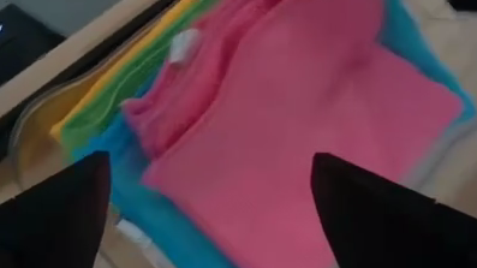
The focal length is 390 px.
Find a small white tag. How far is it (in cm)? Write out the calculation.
Position in the image: (184, 39)
Opposite edges: (171, 63), (189, 29)
Size in pixels = √((189 − 171)² + (63 − 29)²) = 38 px
True size ≈ 1.7 cm
Depth = focal length × true size / size in pixels = 390 × 1.7 / 38 = 17.4 cm
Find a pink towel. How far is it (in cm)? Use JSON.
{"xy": [320, 93], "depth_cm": 19.6}
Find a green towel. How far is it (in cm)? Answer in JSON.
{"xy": [90, 121], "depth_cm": 19.2}
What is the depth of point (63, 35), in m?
0.276
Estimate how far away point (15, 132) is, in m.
0.254
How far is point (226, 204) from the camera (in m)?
0.186
